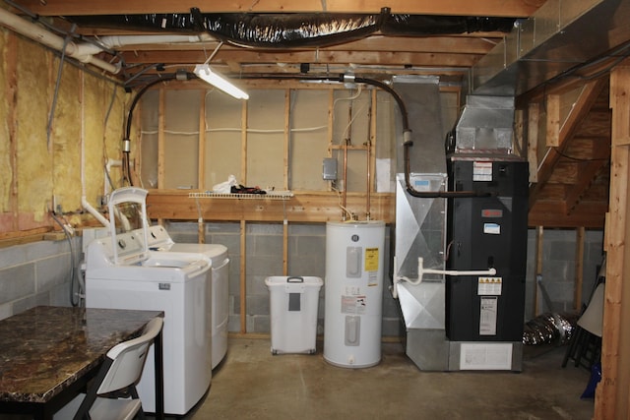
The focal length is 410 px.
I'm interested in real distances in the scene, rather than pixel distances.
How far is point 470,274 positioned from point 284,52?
2575 mm

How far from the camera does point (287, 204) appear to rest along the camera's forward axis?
4109 millimetres

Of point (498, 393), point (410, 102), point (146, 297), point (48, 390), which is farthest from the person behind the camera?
point (410, 102)

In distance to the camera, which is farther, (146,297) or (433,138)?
(433,138)

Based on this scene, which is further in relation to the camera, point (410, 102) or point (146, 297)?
point (410, 102)

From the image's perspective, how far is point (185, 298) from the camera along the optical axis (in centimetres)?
260

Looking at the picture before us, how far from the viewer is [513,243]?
359 cm

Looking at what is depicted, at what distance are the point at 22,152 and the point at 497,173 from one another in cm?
367

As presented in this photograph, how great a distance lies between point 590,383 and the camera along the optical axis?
314 cm

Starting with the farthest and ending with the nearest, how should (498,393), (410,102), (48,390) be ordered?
(410,102) > (498,393) > (48,390)

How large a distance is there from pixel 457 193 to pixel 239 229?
216 cm

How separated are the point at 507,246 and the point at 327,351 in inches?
72.7

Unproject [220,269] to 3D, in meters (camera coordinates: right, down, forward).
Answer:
(-0.78, 0.49, 3.38)

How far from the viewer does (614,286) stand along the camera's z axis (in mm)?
2586

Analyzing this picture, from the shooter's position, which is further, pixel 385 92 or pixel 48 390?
pixel 385 92

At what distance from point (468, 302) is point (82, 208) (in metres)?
3.40

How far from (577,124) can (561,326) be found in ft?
6.51

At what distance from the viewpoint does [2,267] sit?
2539 mm

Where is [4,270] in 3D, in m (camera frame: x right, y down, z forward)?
(-1.94, 0.38, 2.55)

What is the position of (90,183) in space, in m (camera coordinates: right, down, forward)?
(-1.95, -0.23, 3.56)

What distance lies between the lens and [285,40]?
2797 mm

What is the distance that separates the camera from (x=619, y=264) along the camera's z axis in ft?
8.41

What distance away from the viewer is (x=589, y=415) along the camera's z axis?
289 cm
